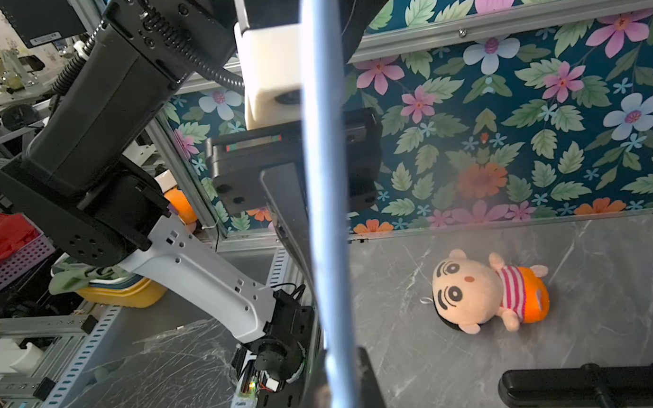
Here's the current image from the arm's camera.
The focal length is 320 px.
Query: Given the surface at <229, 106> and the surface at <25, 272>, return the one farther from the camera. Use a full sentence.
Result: As for the surface at <229, 106> and the surface at <25, 272>, the farther away is the surface at <25, 272>.
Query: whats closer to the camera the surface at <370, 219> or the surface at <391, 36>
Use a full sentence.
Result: Weighing the surface at <370, 219> against the surface at <391, 36> for camera distance, the nearer is the surface at <391, 36>.
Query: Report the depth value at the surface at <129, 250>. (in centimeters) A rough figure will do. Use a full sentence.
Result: In this image, the depth of the surface at <129, 250> is roughly 34 cm.
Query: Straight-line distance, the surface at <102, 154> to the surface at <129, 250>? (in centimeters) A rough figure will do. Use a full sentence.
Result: As the crow flies, the surface at <102, 154> to the surface at <129, 250> is 11 cm.
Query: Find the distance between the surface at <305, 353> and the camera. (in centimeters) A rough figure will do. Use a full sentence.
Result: The z-distance from the camera to the surface at <305, 353> is 57 cm.
